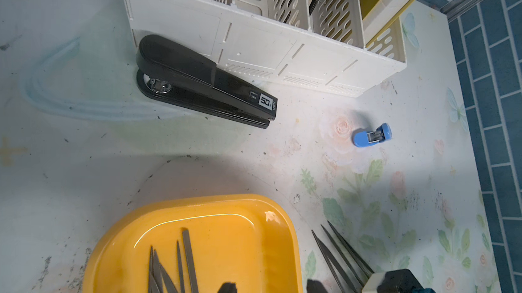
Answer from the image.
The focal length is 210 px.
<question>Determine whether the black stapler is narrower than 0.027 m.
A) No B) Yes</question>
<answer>A) No</answer>
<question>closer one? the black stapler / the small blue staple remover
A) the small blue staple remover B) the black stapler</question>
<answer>B) the black stapler</answer>
